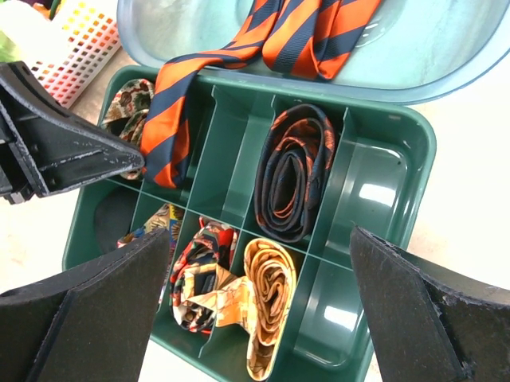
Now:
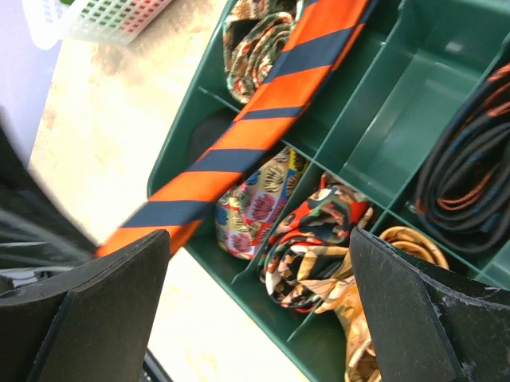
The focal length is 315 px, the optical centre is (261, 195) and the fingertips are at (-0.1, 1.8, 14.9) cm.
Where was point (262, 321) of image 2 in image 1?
[181, 351]
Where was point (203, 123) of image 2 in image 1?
[103, 202]
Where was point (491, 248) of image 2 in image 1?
[308, 234]
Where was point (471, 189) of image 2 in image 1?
[290, 199]
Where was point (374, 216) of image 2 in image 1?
[237, 237]
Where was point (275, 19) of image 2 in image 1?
[141, 114]
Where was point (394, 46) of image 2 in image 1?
[221, 115]
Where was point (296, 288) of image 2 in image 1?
[198, 311]
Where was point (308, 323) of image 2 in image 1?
[214, 337]
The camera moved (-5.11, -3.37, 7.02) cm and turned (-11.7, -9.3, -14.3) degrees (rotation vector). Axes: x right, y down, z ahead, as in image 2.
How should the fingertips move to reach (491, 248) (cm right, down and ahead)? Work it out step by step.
Same point in image 1: (308, 234)
Lens distortion: small
Without the rotation = (308, 234) rotated by (11.7, 9.3, 14.3) degrees = (358, 187)
Shift in x = 358 − 491 = -133 px
Pixels from centre = 358 − 261 = 97 px
Depth = (focal length × move right − pixels from centre × move ahead) / shift = (315 × (-5.11) − 97 × 7.02) / (-133) = (-1609.65 − 680.94) / (-133) = -2290.59 / (-133) = 17.2 cm
Right of the camera ≈ 12.8 cm
Down from the camera ≈ 2.9 cm
Offset = (right, down, depth) − fingertips = (12.8, 2.9, 17.2) − (-0.1, 1.8, 14.9) = (12.9, 1.1, 2.3) cm
If I closed now, would that point be between the fingertips? no
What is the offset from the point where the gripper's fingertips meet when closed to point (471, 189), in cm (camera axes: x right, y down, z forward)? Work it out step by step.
Same point in image 1: (290, 199)
Lens distortion: small
Without the rotation = (290, 199) rotated by (11.7, 9.3, 14.3) degrees = (350, 148)
Shift in x = 350 − 471 = -121 px
Pixels from centre = 350 − 261 = 89 px
Depth = (focal length × move right − pixels from centre × move ahead) / shift = (315 × (-5.11) − 89 × 7.02) / (-121) = (-1609.65 − 624.78) / (-121) = -2234.43 / (-121) = 18.5 cm
Right of the camera ≈ 12.5 cm
Down from the camera ≈ -0.4 cm
Offset = (right, down, depth) − fingertips = (12.5, -0.4, 18.5) − (-0.1, 1.8, 14.9) = (12.6, -2.2, 3.6) cm
If I closed now, would that point be between the fingertips? no
